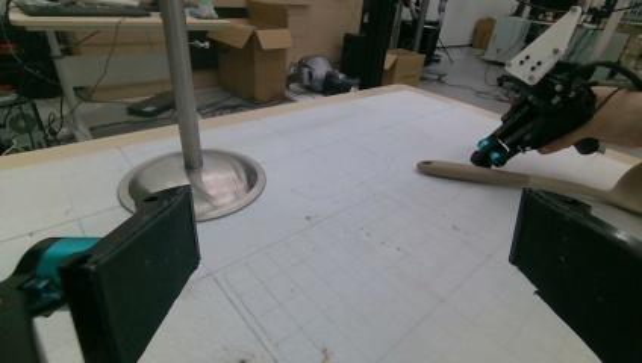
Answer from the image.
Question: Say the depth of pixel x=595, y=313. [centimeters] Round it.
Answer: About 7 centimeters from the camera.

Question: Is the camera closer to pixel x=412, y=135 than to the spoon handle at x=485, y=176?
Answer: no

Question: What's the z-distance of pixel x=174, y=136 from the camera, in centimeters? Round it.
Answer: It's about 45 centimeters away.

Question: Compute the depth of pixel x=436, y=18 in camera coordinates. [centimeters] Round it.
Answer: Maybe 366 centimeters.

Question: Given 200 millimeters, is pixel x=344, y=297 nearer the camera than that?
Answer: no

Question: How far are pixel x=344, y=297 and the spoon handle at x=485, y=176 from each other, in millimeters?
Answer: About 262 millimeters, straight-line.

